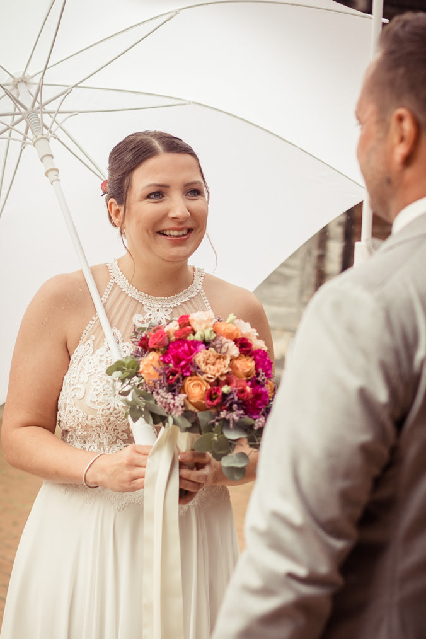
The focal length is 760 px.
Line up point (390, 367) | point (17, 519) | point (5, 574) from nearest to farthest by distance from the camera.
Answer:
1. point (390, 367)
2. point (5, 574)
3. point (17, 519)

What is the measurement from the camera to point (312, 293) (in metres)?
8.57

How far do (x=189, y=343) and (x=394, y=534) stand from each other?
3.20 feet

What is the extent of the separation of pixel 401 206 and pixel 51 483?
1.78 meters

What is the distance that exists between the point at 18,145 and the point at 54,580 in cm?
168

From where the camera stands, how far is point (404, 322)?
43.9 inches

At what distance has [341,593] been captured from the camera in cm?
120

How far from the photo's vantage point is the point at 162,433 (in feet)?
6.78

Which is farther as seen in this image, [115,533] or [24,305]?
[24,305]

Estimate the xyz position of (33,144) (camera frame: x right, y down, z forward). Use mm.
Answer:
(-656, -637, 2766)

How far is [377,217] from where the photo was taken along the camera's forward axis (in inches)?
329

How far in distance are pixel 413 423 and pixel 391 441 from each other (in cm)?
4

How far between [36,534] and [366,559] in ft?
5.52

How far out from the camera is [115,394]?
2.22 meters

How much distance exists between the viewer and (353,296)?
114 centimetres

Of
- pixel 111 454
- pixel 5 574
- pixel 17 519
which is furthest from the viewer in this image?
pixel 17 519

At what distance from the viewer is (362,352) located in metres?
1.11

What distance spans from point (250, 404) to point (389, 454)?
853mm

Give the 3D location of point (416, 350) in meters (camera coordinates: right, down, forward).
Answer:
(0.30, 0.05, 1.11)

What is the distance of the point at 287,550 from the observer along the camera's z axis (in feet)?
3.65

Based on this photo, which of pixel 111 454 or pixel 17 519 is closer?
pixel 111 454

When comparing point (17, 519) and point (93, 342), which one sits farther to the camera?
point (17, 519)

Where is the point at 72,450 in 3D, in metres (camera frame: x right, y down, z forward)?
(-0.45, 0.42, 2.43)
